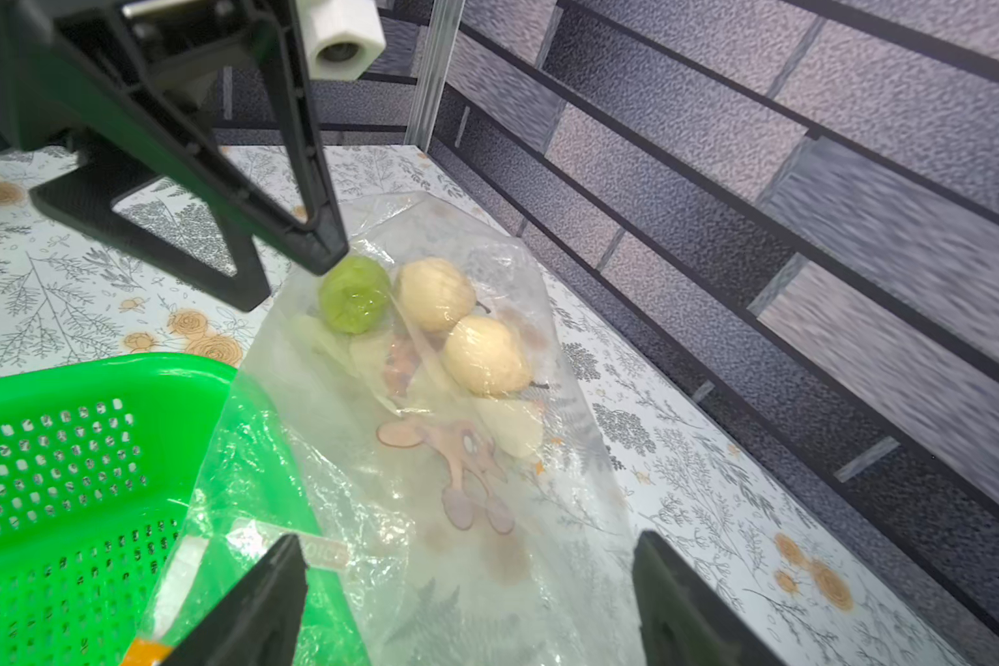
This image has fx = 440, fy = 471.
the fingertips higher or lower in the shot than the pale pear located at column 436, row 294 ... Lower.
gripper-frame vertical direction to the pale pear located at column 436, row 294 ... Down.
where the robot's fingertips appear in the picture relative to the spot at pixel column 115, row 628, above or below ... Above.
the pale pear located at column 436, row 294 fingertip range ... 0.35 meters.
